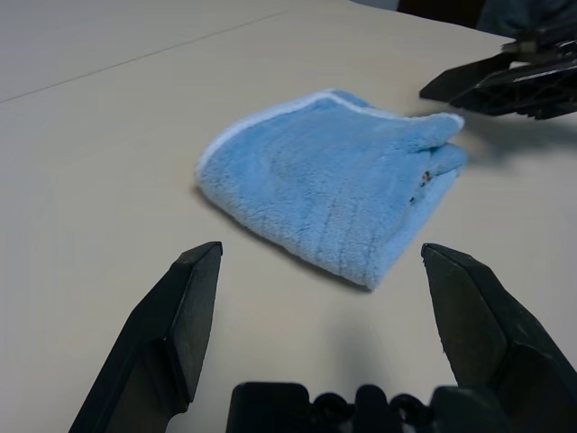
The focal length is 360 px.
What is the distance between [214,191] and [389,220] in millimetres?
107

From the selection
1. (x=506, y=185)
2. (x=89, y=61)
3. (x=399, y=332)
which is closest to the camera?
(x=399, y=332)

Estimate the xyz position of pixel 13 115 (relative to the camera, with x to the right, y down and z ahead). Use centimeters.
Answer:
(-22.8, -8.8, 29.2)

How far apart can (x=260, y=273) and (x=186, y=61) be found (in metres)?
0.307

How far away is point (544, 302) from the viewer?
0.198 metres

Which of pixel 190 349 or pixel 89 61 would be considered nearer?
pixel 190 349

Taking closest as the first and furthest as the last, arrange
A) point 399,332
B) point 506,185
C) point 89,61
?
point 399,332 < point 506,185 < point 89,61

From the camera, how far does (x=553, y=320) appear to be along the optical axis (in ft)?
0.622

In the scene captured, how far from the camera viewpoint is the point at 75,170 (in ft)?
0.810

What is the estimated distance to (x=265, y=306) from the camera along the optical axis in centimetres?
18.2

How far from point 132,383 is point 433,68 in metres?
0.489

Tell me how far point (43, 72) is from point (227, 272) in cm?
31.9

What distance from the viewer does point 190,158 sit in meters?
0.265

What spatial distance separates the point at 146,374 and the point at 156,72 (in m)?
0.371

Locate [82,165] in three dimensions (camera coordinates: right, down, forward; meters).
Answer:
(-0.147, -0.040, 0.251)

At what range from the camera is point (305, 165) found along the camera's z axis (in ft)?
0.731

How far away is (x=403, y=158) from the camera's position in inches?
8.80

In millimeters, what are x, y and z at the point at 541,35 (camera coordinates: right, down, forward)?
(187, -137, 259)

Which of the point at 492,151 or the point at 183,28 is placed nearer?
the point at 492,151

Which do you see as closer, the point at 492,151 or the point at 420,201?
the point at 420,201

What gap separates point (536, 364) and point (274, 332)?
0.395ft

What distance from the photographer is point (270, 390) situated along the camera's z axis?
6.3cm

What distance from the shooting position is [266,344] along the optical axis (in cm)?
16.7
